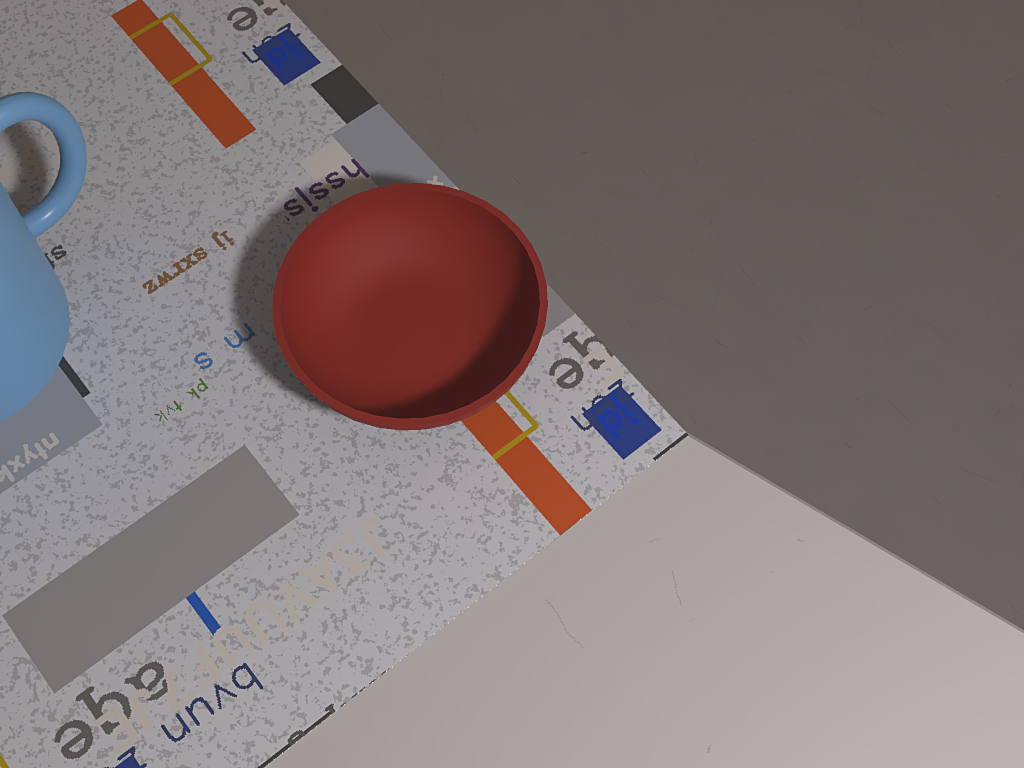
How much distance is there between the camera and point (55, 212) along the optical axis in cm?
52.7

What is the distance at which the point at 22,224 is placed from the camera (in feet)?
1.618

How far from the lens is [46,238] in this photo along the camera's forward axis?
55.3 cm

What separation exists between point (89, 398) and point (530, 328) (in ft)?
0.562

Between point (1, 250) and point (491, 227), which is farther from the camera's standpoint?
point (491, 227)

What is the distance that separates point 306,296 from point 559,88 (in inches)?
49.40

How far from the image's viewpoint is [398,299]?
53.8cm

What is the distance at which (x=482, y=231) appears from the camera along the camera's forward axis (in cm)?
53.3

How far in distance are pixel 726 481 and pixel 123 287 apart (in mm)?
249

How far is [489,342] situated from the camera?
1.736ft

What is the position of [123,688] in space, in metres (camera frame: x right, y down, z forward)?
(-0.136, 0.106, 0.478)

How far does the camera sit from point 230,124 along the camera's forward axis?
57.7 cm

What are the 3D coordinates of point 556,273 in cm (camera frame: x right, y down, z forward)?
(5.3, -13.0, 161.4)

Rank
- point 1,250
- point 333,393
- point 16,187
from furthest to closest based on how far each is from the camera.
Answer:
point 16,187 → point 333,393 → point 1,250

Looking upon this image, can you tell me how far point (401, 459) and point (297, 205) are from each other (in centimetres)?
12.1

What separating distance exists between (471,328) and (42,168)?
0.195m

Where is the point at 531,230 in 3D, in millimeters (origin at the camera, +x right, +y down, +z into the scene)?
(23, -184, 1638)

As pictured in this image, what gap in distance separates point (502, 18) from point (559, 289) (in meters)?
0.405

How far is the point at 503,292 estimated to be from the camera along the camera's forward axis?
20.96 inches

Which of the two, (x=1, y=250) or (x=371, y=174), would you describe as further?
(x=371, y=174)

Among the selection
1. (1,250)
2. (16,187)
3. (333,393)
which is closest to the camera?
(1,250)

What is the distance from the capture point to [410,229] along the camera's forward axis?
0.540m

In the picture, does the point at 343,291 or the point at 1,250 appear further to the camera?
the point at 343,291
